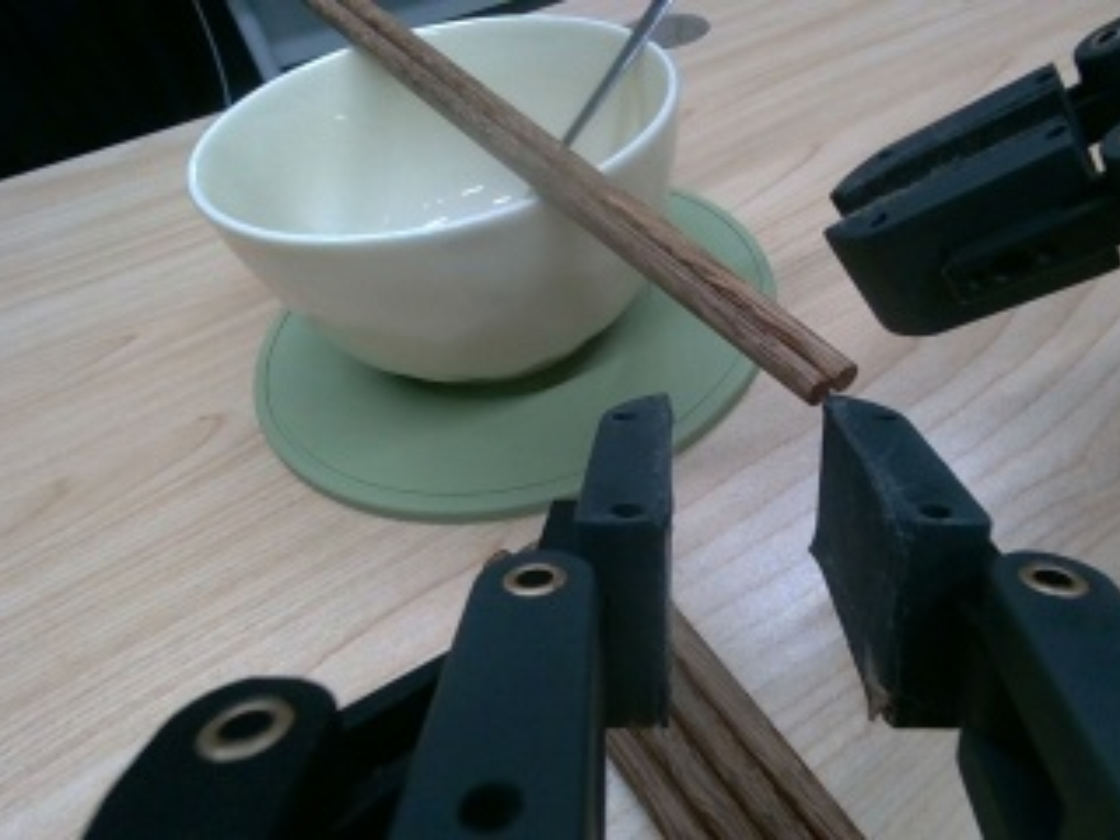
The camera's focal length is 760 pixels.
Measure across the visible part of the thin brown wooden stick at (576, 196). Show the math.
Physical size ≈ 1.1 cm
Endpoints: (564, 212), (598, 168)
Apparent size = √((598 - 564)² + (212 - 168)²) = 56 px
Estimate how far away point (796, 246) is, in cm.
25.3
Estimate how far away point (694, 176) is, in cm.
29.1
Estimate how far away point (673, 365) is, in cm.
21.2
